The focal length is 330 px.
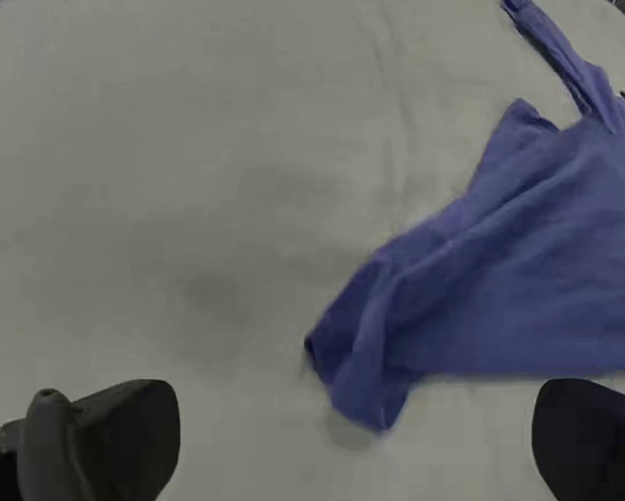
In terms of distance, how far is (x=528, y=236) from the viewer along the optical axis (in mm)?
208

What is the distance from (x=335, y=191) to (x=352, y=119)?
6.8cm

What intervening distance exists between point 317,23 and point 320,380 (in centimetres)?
33.3

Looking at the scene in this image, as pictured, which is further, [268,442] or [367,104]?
[367,104]

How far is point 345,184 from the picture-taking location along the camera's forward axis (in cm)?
21.4

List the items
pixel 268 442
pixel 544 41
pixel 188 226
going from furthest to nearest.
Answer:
pixel 544 41 > pixel 188 226 > pixel 268 442

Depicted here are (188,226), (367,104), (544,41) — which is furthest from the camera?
(544,41)

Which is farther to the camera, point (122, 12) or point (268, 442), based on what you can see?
point (122, 12)

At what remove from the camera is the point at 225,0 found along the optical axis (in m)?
0.311

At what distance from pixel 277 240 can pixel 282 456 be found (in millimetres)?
122

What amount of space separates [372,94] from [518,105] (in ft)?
0.496

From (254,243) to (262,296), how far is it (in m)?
0.032

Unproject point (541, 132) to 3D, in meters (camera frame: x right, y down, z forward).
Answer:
(0.217, -0.111, 0.252)

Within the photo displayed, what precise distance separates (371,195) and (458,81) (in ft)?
0.574

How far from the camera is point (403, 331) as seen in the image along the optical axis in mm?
184

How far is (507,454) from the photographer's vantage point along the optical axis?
0.152m

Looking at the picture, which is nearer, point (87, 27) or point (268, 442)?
point (268, 442)

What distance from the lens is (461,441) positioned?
15.7cm

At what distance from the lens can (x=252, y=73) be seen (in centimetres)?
25.3

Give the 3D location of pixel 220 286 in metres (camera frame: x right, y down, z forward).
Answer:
(-0.052, 0.021, 0.184)

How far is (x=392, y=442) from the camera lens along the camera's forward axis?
15.8 centimetres

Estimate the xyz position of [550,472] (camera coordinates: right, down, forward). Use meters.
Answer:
(0.128, 0.131, 0.128)

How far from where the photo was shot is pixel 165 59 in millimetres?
259
